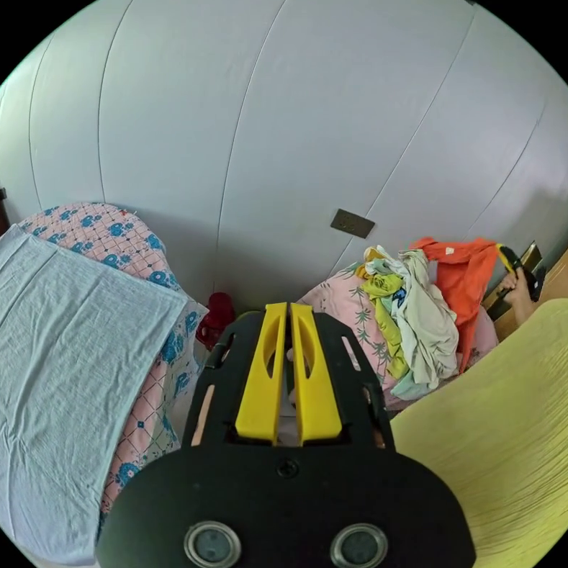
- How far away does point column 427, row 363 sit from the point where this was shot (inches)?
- Approx. 27.3 inches.
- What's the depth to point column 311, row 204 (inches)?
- Approx. 36.8 inches.
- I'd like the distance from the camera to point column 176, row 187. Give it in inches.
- Approx. 32.1 inches.
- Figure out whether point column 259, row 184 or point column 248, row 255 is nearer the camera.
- Point column 259, row 184.
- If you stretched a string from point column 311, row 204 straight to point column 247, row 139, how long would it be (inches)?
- Approx. 16.1 inches.
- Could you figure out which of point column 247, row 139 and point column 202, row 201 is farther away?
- Point column 202, row 201.
